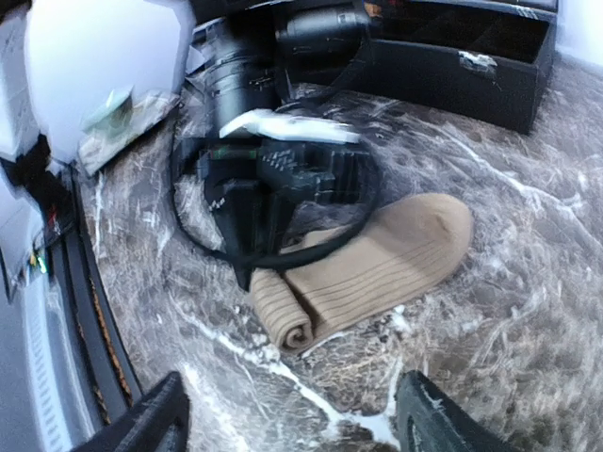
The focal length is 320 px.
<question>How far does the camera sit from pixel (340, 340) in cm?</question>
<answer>Maybe 19.4 centimeters.</answer>
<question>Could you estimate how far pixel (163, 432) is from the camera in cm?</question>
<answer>Approximately 7.0 centimeters.</answer>
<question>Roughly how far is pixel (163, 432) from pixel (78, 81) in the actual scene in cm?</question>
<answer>Best guess: 72.0 centimeters.</answer>
